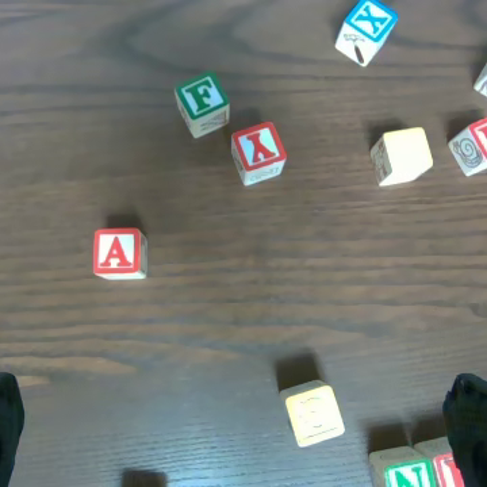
Operator: Which side of the red-lettered cube at (121, 259), left or right as the camera sees it, would you poke so that it slides closer to the green-faced cube at (202, 96)?
Robot: left
Operator: Left or right: which direction should I push the red-lettered cube at (121, 259) to close its gap with the photo's centre line?
Robot: right
